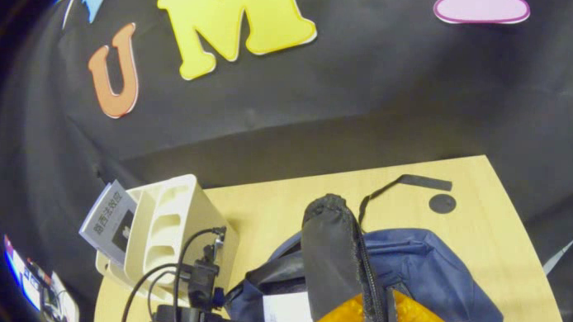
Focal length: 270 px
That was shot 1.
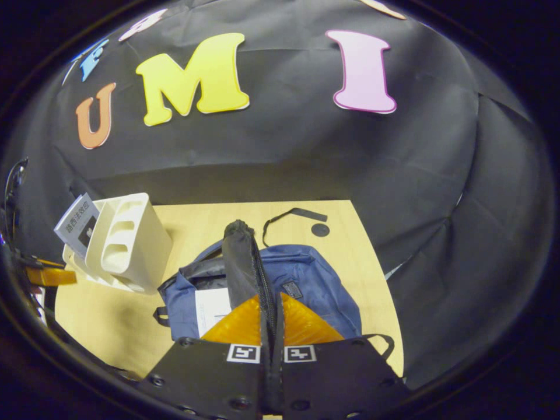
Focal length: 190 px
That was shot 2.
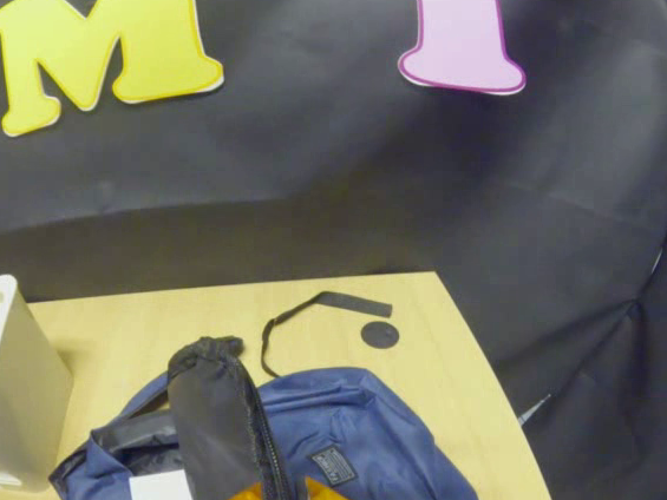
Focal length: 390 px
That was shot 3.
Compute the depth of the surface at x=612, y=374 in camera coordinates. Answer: about 0.594 m
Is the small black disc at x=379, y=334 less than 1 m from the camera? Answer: yes
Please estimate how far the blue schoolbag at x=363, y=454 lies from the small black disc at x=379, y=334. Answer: about 0.233 m
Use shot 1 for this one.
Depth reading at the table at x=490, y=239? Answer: about 0.353 m
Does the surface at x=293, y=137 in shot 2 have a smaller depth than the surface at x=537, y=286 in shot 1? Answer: no
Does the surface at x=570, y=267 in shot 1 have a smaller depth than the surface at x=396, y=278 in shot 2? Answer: yes
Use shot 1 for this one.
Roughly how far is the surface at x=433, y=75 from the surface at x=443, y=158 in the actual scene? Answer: about 0.246 m
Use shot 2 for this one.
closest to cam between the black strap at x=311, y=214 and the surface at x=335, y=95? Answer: the surface at x=335, y=95
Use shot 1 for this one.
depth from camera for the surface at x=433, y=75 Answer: about 0.435 m
